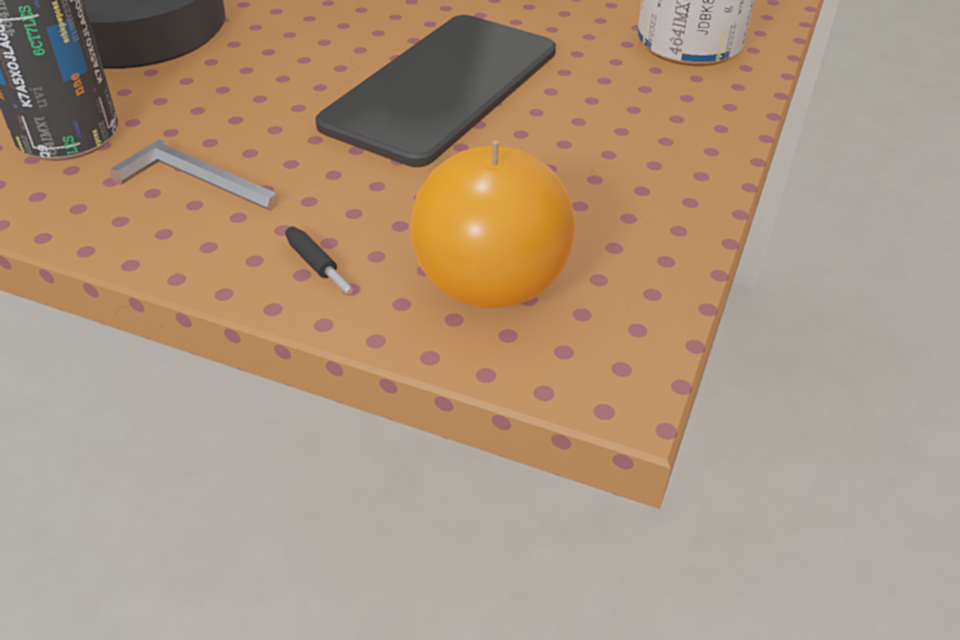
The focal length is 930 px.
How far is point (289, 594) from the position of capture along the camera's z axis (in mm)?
1036

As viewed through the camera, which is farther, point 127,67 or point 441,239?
point 127,67

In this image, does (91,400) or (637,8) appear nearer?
(637,8)

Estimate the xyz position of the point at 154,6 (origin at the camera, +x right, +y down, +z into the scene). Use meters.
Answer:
(-0.186, -0.180, 0.535)

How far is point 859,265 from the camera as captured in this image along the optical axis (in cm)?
146.7

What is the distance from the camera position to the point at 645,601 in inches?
40.82

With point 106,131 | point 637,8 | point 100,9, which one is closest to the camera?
point 106,131

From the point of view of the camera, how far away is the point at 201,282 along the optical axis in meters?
0.41

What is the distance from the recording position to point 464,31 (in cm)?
57.5

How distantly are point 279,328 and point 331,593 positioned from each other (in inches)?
28.16

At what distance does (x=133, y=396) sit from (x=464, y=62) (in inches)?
34.24

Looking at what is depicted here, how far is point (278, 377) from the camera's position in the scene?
0.41 meters

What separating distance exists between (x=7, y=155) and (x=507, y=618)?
0.73m

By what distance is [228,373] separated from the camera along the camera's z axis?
1278 millimetres

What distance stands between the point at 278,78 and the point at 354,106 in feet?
0.22

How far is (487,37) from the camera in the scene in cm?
57.0

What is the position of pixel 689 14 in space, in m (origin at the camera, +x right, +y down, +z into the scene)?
(0.121, -0.177, 0.539)
